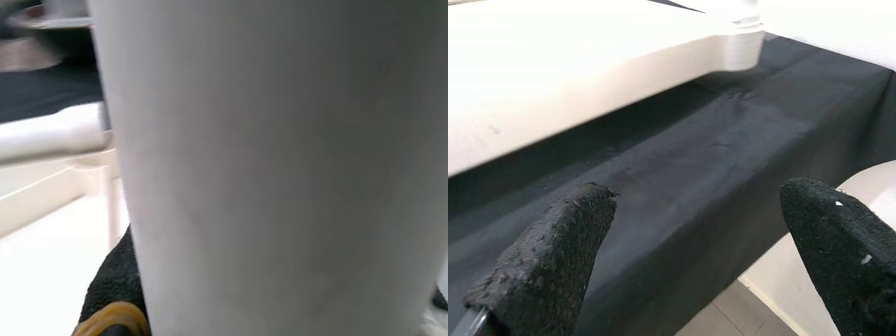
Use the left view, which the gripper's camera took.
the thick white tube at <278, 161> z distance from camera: 47 mm.
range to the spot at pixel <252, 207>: 50 mm.
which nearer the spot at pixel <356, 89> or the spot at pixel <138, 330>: The spot at pixel <356, 89>.
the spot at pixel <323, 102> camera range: 43 mm.
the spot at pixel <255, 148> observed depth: 46 mm.
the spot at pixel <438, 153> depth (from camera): 48 mm.
